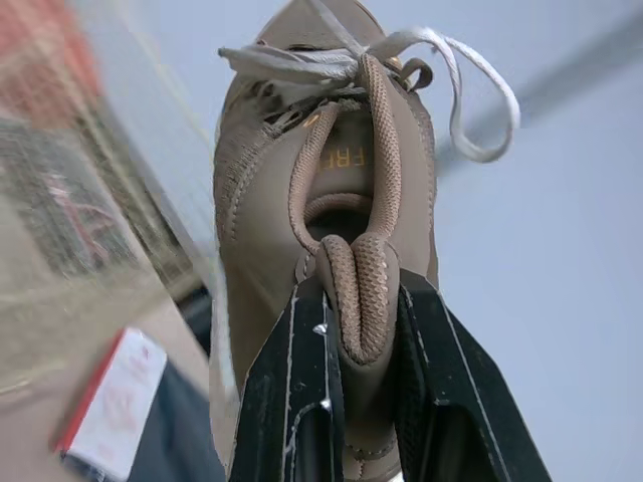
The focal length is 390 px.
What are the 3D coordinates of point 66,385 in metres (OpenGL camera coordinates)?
(-0.215, -0.121, -0.329)

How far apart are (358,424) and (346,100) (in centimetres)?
8.7

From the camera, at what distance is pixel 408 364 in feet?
0.215

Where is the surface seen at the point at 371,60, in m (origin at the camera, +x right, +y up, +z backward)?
(0.014, 0.051, -0.108)

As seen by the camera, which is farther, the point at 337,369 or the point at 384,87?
the point at 384,87

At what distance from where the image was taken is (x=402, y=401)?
6.9cm

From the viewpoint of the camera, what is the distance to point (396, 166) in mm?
100

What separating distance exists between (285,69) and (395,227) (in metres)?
0.061

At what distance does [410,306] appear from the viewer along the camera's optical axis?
7.0cm

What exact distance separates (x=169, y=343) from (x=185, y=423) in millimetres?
102

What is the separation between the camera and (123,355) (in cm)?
39.5

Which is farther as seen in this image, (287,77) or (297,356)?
(287,77)

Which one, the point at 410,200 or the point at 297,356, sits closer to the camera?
the point at 297,356

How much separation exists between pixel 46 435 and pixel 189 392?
0.582ft

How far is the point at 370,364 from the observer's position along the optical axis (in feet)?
0.228

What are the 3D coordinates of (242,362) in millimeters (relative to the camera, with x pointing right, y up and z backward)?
(-24, -36, -119)

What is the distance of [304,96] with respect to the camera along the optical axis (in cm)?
11.8

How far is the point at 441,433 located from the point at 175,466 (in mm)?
389

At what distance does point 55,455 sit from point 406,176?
0.335 meters

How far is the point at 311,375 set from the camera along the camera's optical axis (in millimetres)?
60

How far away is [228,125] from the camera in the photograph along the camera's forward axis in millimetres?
132
